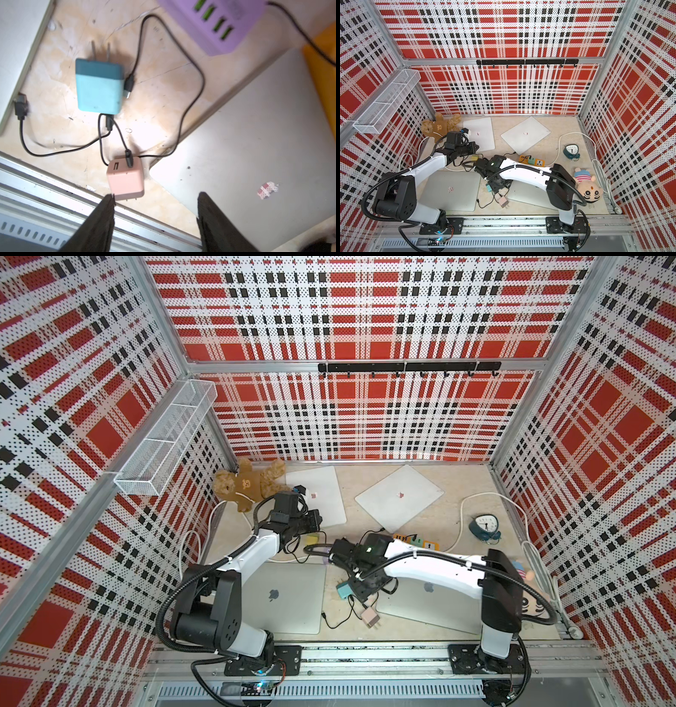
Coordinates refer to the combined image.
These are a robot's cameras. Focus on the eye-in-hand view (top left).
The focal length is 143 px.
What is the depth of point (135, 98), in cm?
16.6
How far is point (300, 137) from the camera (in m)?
0.187
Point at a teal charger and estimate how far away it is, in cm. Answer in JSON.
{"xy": [98, 88], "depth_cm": 13.2}
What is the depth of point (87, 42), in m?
0.143
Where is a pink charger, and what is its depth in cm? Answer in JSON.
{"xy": [125, 180], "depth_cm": 16.4}
